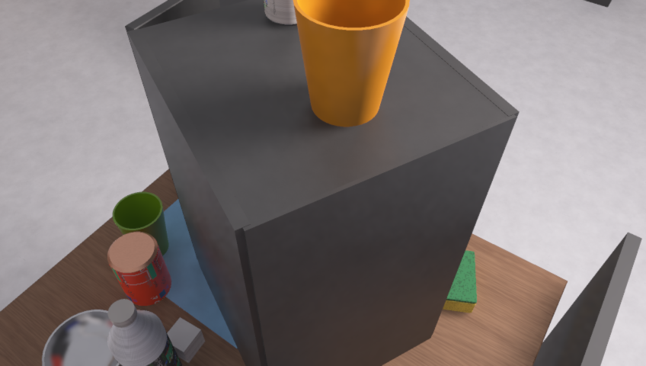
is the bottle located at [139, 337] nearer to camera compared to the point at [286, 0] -> no
is the cup located at [348, 55] nearer to camera compared to the can located at [139, 268] -> yes
is the point at [62, 173] nearer to camera compared to the cube located at [186, 339] -> no
